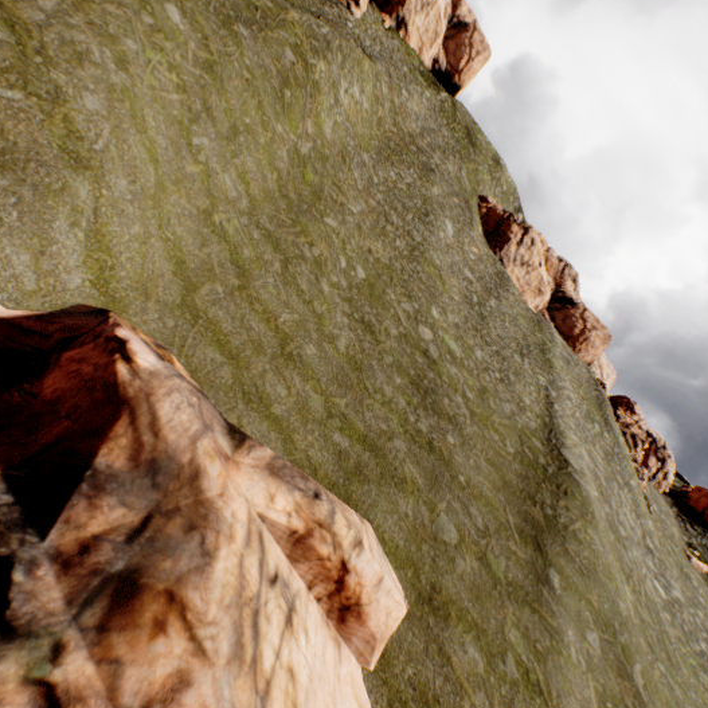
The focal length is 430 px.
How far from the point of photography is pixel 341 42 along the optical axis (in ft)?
108

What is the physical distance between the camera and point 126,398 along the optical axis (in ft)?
25.3

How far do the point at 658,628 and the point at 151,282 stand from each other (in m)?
32.5

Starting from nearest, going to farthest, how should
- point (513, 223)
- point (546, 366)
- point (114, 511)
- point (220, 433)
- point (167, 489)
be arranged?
point (114, 511)
point (167, 489)
point (220, 433)
point (546, 366)
point (513, 223)

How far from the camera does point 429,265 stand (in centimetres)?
3344

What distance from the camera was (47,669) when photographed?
17.9ft

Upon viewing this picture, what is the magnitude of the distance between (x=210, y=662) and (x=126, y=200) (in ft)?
38.6

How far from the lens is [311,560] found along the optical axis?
1013cm

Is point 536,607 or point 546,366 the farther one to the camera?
point 546,366

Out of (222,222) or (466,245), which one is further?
(466,245)

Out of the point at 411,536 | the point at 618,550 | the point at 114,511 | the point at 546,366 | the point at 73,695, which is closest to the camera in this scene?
the point at 73,695

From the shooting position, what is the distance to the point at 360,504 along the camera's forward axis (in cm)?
1496

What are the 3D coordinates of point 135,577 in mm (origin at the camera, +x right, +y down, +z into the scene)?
(-3222, 3280, 6429)

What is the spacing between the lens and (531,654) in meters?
15.3

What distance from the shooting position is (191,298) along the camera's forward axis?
47.0 feet

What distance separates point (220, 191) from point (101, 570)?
50.3ft

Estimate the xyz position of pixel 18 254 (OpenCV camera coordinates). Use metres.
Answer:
(-7.58, -2.25, 9.73)

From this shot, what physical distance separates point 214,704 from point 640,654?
23.3 meters

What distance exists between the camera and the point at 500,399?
28973mm

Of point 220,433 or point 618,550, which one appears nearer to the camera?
point 220,433

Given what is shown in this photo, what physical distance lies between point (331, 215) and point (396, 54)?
4438 centimetres

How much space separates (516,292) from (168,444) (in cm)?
4769

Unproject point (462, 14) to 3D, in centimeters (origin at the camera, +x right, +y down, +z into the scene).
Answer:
(1655, -5162, 6405)
